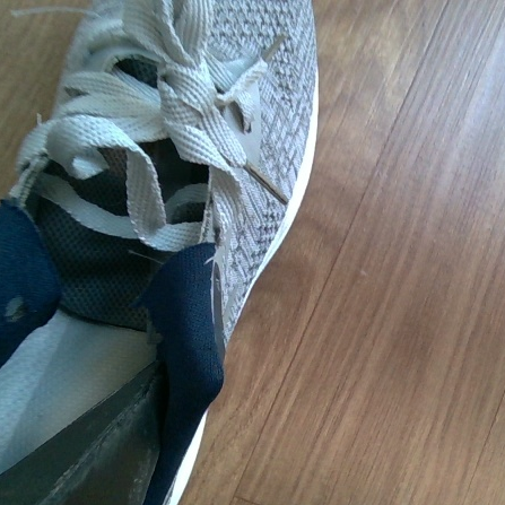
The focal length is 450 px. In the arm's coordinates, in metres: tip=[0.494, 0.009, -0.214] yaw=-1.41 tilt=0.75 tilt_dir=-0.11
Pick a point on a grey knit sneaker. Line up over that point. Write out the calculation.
Grey knit sneaker: pixel (272, 107)
Where the gripper would land: (274, 369)
Offset right in the picture: about -0.016 m
Offset up in the picture: about 0.082 m
Picture right, in the arm's axes = (cos(yaw), sin(yaw)) = (cos(-1.41), sin(-1.41)) = (0.160, -0.987)
Picture up, in the arm's axes = (-sin(yaw), cos(yaw)) = (0.987, 0.160)
Move = offset right * picture right + offset up * picture up = -0.016 * (0.160, -0.987) + 0.082 * (0.987, 0.160) = (0.078, 0.029) m
Target = tip + move = (0.494, 0.009) + (0.078, 0.029) = (0.572, 0.038) m
Distance to move = sqrt(0.078^2 + 0.029^2) = 0.083 m
Lined up before the move (within 0.02 m)? 0.083 >= 0.02, so no
